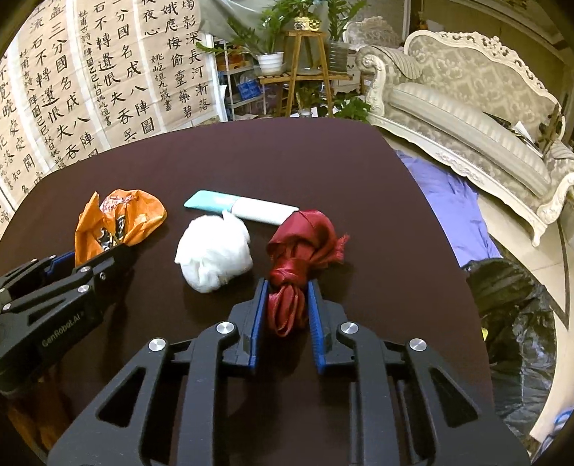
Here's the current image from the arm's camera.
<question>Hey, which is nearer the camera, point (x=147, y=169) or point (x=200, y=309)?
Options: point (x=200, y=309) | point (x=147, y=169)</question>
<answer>point (x=200, y=309)</answer>
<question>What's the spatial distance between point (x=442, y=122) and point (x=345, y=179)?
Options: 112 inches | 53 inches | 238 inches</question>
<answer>53 inches</answer>
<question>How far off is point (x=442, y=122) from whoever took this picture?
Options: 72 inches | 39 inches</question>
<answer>39 inches</answer>
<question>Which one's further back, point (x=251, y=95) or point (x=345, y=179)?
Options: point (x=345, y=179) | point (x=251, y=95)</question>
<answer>point (x=251, y=95)</answer>
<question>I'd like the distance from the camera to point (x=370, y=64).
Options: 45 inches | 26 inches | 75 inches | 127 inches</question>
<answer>45 inches</answer>
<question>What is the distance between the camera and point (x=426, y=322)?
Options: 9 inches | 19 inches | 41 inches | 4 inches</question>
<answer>4 inches</answer>
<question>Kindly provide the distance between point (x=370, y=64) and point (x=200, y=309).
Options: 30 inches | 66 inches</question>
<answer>66 inches</answer>
